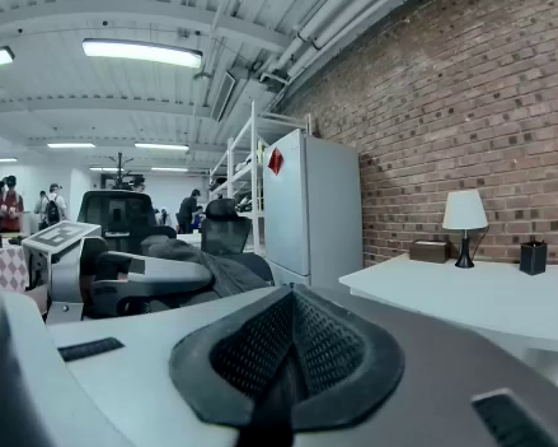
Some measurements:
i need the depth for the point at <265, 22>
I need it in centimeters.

133.9 cm

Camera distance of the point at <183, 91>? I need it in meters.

2.539 m

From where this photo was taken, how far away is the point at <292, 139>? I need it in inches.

42.6 in

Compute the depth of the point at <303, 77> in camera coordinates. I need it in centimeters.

191.6 cm

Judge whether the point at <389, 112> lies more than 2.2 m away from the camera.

no

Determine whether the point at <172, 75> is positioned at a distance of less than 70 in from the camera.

no

